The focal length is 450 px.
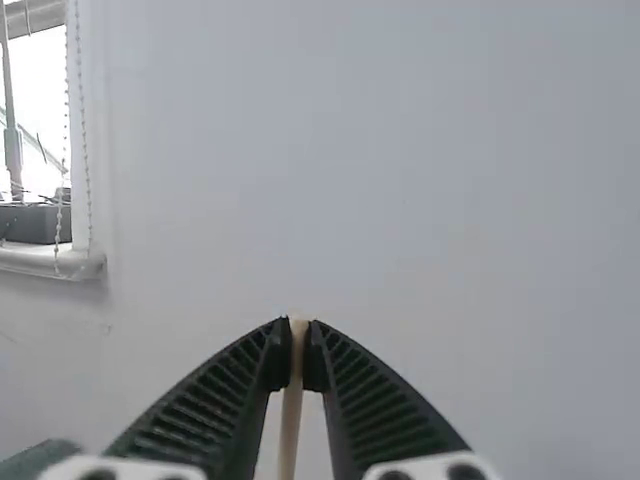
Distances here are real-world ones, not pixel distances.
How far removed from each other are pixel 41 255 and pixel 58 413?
0.223 m

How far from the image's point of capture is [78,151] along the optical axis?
1.711 feet

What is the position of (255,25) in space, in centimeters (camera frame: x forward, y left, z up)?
(39.3, 6.5, 18.7)

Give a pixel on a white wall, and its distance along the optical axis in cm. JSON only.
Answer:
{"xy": [400, 150], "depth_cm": 34.4}

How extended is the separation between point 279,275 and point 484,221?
0.629 ft

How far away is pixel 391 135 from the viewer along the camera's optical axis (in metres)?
0.346

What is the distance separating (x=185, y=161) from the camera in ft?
1.496

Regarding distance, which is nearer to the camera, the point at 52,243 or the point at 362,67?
the point at 362,67

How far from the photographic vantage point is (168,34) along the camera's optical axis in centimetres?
44.1

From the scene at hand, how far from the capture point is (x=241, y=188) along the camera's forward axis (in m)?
0.431

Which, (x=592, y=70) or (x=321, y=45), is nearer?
(x=592, y=70)

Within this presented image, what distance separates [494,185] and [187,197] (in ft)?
0.978

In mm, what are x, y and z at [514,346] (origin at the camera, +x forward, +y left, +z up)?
(333, -135, -78)

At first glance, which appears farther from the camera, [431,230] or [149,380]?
[149,380]

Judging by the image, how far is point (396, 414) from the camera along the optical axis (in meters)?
0.088

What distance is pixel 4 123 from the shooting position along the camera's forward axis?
0.594 meters

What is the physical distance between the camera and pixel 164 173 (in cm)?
47.1

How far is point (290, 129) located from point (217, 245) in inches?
5.57
